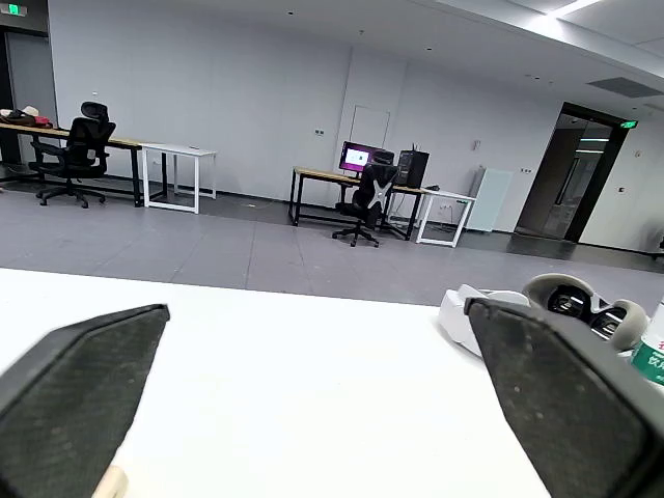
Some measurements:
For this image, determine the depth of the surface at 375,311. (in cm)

46.6 cm

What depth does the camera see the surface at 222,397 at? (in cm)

28.2 cm

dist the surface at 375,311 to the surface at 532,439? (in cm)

39.6 cm

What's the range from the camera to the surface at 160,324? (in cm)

9.1 cm

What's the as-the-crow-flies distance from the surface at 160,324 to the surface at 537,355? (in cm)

9.7 cm

